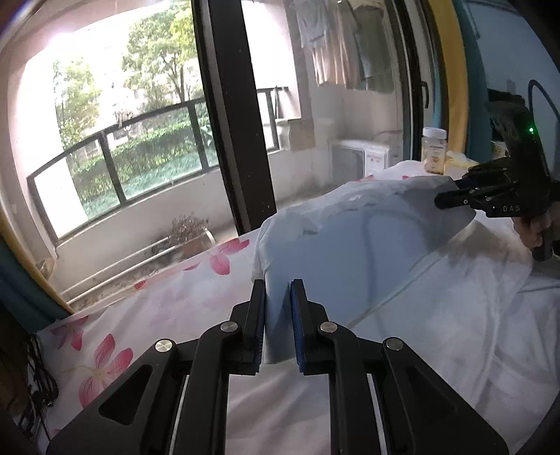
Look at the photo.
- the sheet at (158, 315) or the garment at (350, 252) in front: The garment.
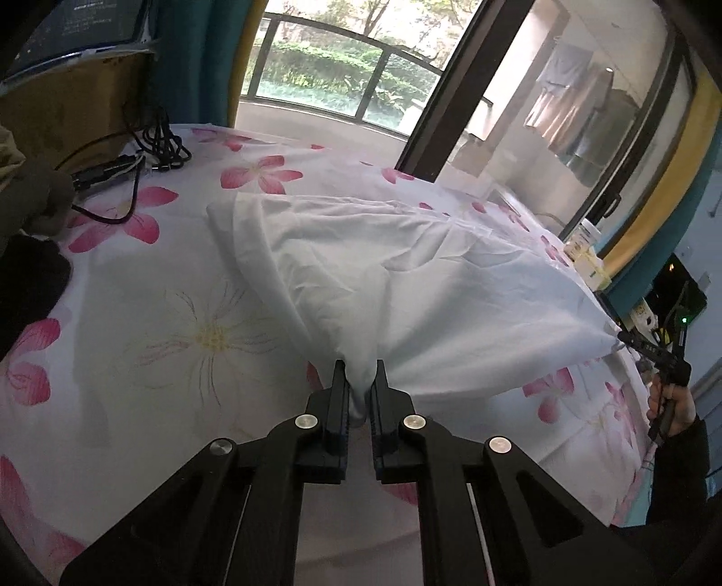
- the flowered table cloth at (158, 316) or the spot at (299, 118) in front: The flowered table cloth at (158, 316).
